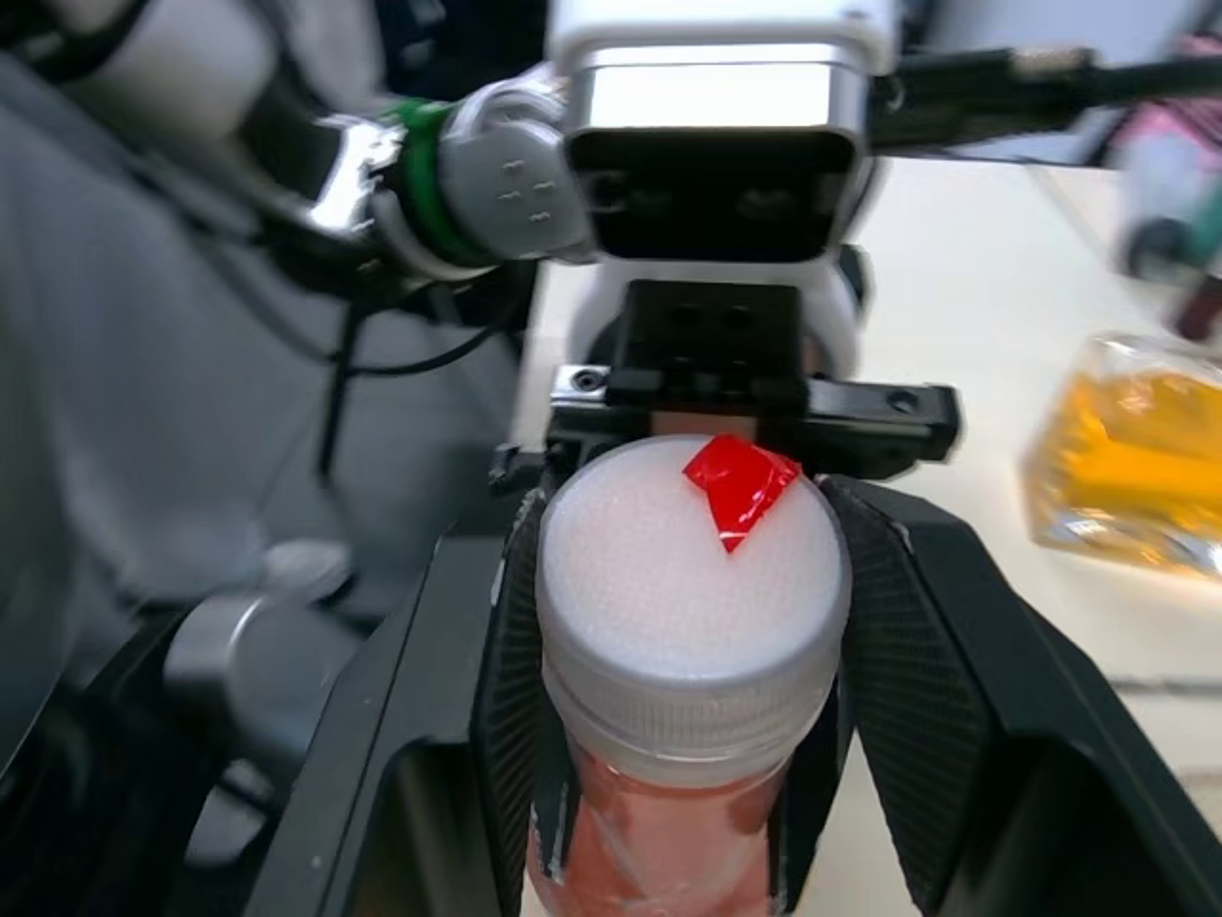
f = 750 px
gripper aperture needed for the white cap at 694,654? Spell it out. Thirty-three millimetres
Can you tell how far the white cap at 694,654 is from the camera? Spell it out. Seventy-six millimetres
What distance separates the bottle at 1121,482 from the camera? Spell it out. Three hundred sixteen millimetres
